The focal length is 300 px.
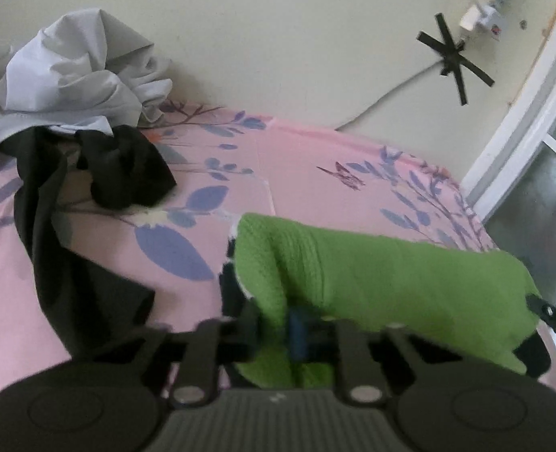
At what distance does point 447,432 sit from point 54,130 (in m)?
0.346

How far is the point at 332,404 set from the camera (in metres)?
0.054

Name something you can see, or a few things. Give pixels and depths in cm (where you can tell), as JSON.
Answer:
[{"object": "green knit garment", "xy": [370, 276]}, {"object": "pink floral bedsheet", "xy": [302, 167], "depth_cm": 39.1}, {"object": "black garment", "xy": [81, 287], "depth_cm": 14.7}, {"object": "crumpled grey garment", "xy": [64, 79], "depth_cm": 19.0}]

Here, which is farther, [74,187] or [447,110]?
[447,110]

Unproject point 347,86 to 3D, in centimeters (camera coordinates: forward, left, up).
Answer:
(44.2, -11.3, 22.9)

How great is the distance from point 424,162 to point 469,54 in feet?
0.826

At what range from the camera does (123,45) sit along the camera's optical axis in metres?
0.271

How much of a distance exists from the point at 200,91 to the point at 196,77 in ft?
0.078

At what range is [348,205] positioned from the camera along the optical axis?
0.358 m

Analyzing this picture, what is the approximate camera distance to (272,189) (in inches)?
12.68

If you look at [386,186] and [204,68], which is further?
[386,186]

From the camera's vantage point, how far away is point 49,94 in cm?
19.2

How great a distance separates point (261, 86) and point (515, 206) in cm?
60.0

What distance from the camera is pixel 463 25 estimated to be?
0.355m

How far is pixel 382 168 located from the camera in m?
0.513

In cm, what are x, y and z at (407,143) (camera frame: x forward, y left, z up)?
(54.4, -25.9, 16.6)

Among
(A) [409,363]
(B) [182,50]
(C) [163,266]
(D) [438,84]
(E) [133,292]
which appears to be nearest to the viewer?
(A) [409,363]

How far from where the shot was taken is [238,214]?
0.270 meters
